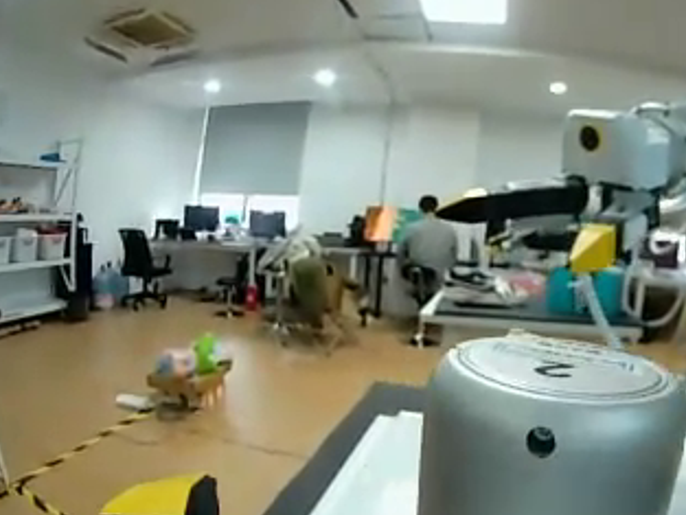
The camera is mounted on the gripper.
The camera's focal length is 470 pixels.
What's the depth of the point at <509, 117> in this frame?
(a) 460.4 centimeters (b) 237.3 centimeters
a
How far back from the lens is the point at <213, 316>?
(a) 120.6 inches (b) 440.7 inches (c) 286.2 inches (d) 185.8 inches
d
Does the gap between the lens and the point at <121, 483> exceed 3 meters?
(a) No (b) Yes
a
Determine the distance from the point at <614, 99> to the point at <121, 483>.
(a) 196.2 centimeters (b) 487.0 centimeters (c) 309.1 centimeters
b
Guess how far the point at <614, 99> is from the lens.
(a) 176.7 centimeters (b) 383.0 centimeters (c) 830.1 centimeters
b
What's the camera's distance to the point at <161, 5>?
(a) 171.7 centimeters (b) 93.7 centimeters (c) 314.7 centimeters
c
